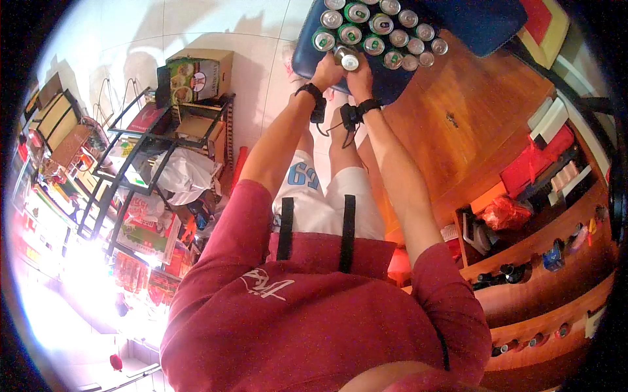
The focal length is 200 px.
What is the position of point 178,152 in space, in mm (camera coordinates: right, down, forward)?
(-691, -219, 791)

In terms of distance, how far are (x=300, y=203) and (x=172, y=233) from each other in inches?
31.08

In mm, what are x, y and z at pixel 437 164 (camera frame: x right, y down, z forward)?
(445, -123, 649)

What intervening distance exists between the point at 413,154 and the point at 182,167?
106.1 centimetres

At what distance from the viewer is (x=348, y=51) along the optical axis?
16.19 inches

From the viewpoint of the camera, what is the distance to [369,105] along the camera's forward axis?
425 mm

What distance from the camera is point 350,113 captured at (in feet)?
1.460

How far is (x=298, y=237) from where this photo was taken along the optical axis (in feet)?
1.637

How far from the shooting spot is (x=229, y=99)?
1.050 m

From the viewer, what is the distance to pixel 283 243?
49.5 centimetres

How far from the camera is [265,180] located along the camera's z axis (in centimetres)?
31.8

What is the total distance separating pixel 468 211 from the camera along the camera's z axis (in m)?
0.634

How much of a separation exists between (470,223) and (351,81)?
2.221ft

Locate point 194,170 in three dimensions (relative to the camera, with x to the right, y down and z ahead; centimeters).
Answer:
(-59.2, -12.5, 82.1)

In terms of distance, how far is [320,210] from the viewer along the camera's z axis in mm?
534
